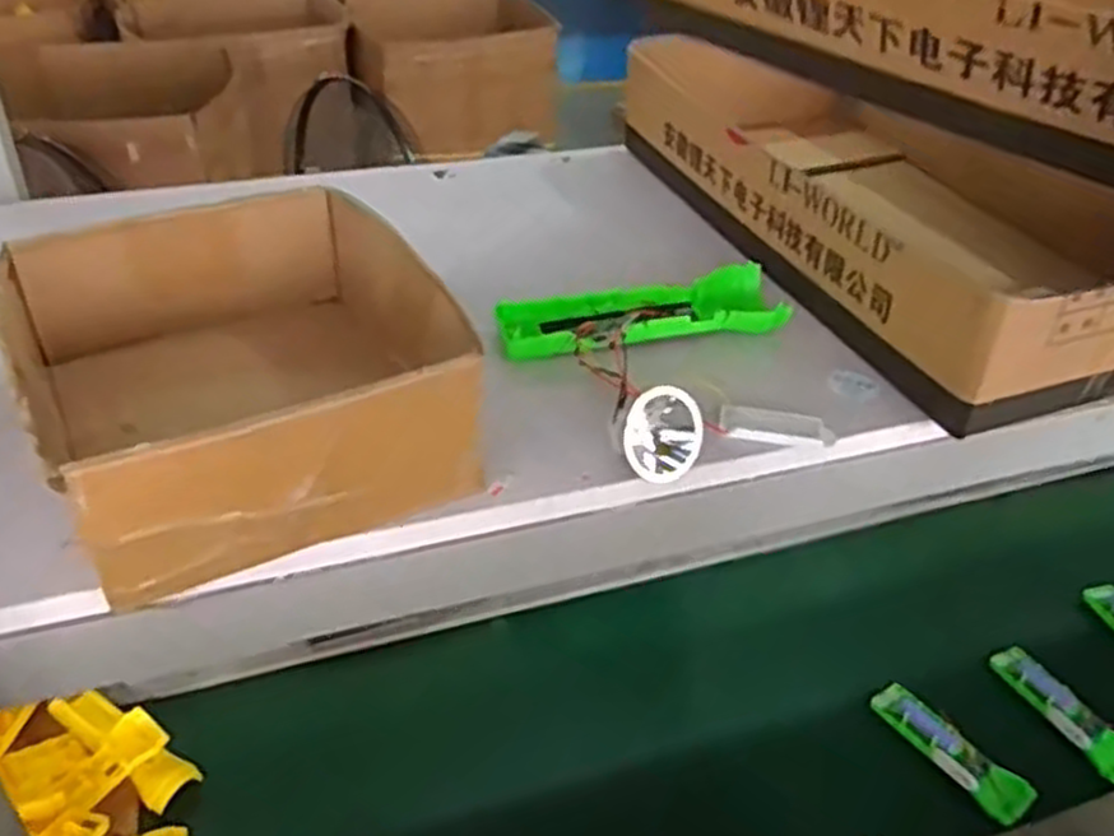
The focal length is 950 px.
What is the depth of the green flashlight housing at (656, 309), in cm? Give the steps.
Edge pixels: (501, 350), (788, 304)
True span: about 16.4 cm
Apparent span = sqrt((788 - 501)^2 + (350 - 304)^2) = 291 px
Depth = focal length * true span / apparent span = 950 * 16.4 / 291 = 53.5 cm
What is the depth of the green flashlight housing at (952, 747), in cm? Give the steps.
Edge pixels: (885, 687), (1025, 814)
True span: about 18.9 cm
Apparent span = sqrt((1025 - 885)^2 + (814 - 687)^2) = 189 px
Depth = focal length * true span / apparent span = 950 * 18.9 / 189 = 95.0 cm
